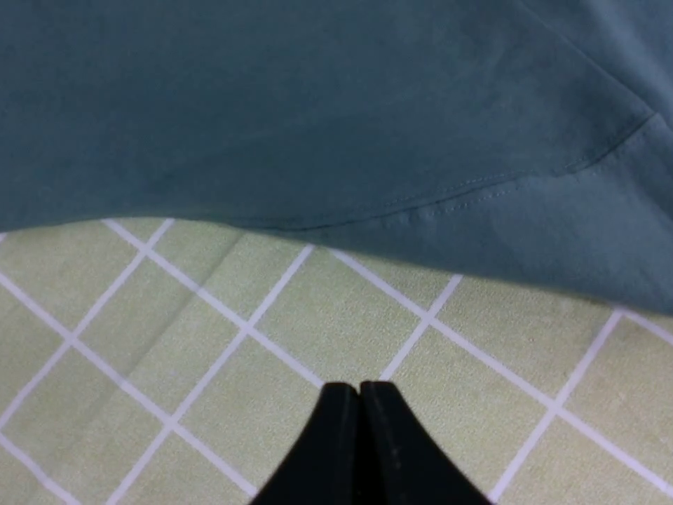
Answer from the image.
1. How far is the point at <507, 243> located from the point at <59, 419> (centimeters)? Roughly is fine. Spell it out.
sixteen centimetres
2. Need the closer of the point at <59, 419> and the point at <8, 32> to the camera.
the point at <59, 419>
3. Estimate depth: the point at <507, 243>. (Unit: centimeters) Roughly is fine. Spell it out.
twenty centimetres
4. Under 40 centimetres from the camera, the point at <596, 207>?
yes
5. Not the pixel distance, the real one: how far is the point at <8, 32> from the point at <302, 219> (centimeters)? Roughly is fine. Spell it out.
fifteen centimetres
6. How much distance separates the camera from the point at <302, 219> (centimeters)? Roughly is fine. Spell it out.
twenty-one centimetres
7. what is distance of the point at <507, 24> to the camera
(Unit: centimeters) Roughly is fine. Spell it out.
twenty-four centimetres
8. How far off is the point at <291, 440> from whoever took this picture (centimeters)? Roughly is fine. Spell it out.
twenty-one centimetres
